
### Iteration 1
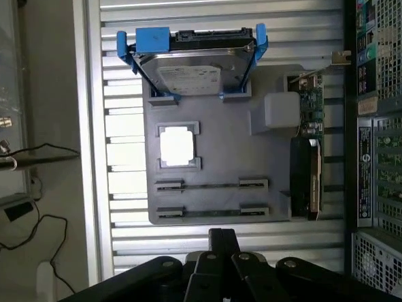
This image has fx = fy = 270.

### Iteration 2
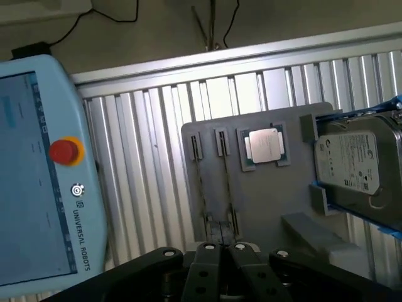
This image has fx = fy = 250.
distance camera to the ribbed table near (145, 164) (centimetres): 34.9
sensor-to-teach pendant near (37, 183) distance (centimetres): 31.4
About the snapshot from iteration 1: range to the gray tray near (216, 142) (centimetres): 36.0
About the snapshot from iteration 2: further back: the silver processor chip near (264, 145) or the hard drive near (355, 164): silver processor chip
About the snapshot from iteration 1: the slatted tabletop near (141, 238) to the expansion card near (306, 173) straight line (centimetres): 23.8
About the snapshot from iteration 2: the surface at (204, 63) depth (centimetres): 34.2
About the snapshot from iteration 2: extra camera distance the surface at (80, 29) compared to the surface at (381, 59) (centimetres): 85.3
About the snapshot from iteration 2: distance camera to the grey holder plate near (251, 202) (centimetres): 33.7
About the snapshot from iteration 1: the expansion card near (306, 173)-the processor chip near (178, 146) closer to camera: expansion card
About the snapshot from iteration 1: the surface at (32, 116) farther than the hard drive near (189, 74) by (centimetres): 97.5
